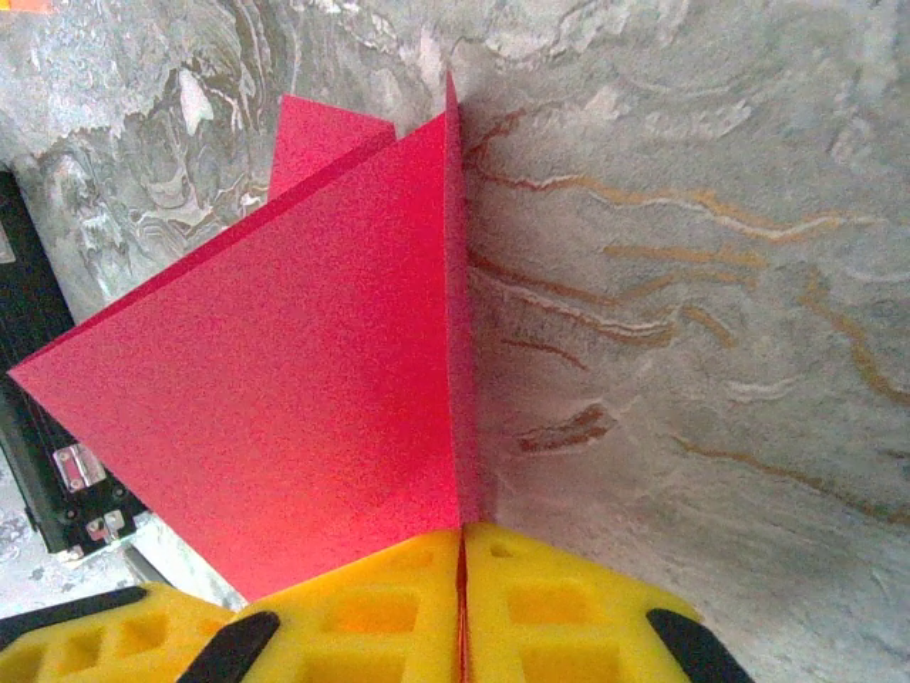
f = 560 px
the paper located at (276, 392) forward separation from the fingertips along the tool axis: 3.4 centimetres
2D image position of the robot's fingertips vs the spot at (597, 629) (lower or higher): higher
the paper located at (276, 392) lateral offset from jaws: 4.0 centimetres left
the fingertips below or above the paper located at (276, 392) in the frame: below
